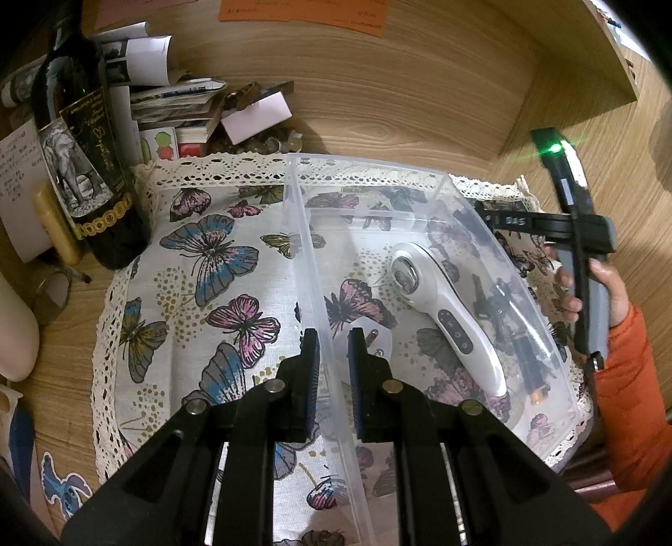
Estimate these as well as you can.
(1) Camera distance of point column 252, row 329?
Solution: 0.170m
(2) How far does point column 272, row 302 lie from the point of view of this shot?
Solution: 0.187m
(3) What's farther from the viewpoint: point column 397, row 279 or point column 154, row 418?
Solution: point column 397, row 279
